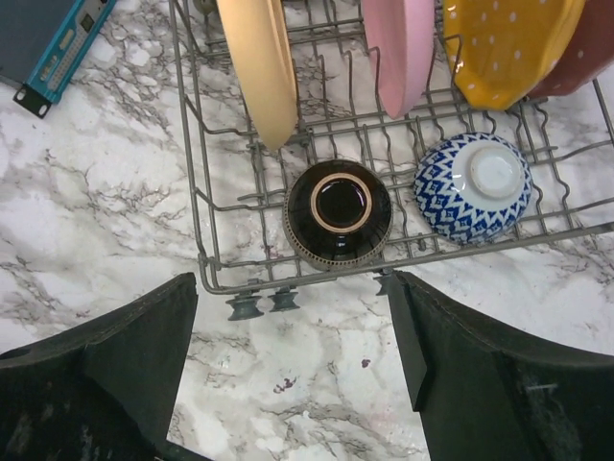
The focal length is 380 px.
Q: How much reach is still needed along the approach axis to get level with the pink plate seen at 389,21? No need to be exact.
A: about 32 centimetres
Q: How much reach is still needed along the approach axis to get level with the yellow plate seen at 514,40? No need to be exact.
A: about 26 centimetres
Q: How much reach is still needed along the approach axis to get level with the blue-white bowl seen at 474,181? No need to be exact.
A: about 17 centimetres
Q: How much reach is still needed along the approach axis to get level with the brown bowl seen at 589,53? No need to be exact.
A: about 23 centimetres
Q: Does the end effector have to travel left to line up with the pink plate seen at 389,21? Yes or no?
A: no
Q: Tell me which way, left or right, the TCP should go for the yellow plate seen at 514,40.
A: right
